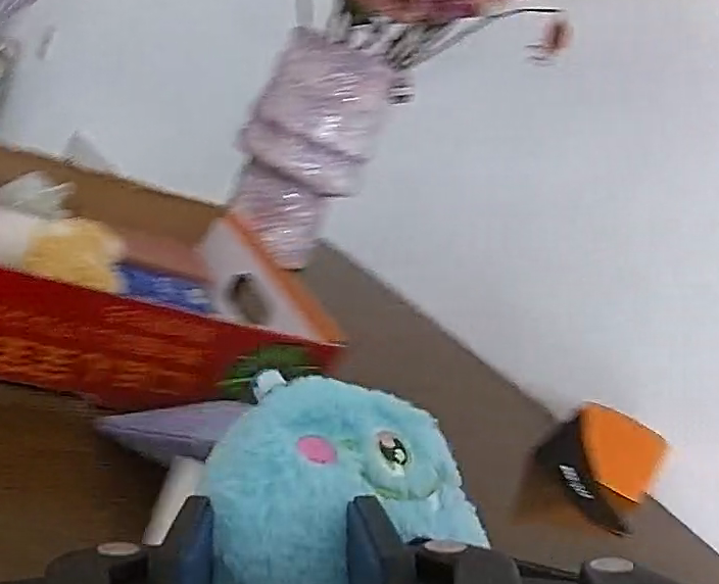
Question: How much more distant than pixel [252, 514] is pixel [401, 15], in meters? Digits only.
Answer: 0.450

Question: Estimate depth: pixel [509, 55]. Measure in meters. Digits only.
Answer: 0.867

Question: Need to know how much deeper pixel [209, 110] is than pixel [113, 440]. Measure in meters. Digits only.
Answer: 0.919

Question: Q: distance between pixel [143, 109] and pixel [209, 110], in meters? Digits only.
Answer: 0.231

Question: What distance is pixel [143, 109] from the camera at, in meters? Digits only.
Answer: 1.442

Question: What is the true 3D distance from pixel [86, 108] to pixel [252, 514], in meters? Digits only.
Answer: 1.650

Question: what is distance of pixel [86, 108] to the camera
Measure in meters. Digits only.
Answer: 1.610

